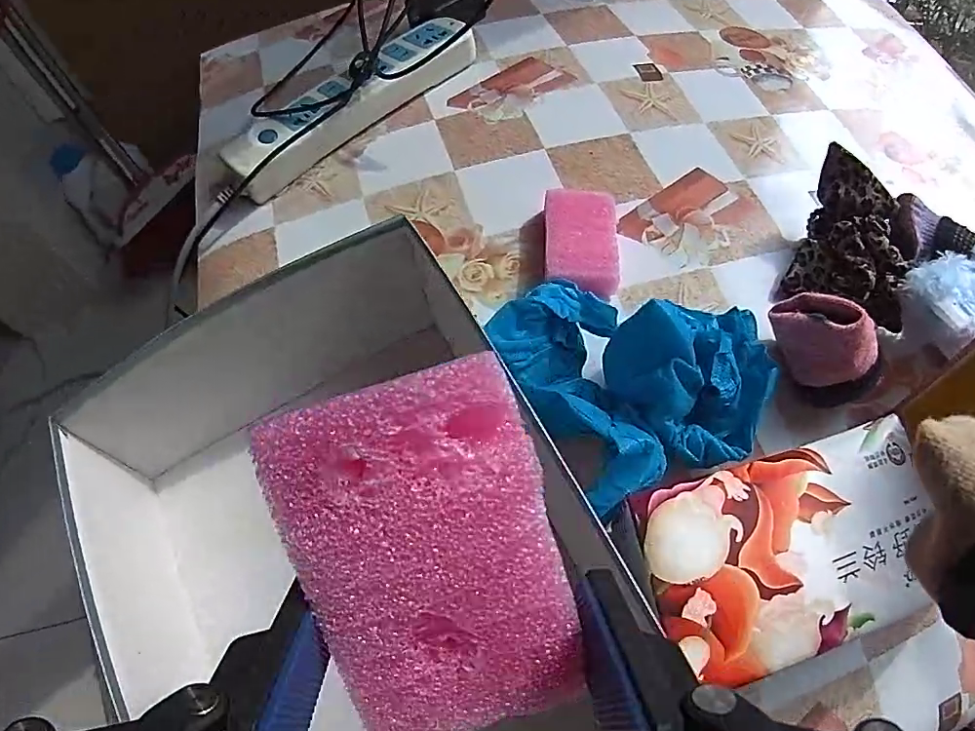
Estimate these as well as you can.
For a two-finger grasp, how wide is the pink sponge at column 406, row 492? Reply in plain English.

About 4.5 cm, judging by the image.

Could you check which is nearer to the camera, the white power strip or the pink sponge at column 406, row 492? Reply in plain English.

The pink sponge is nearer.

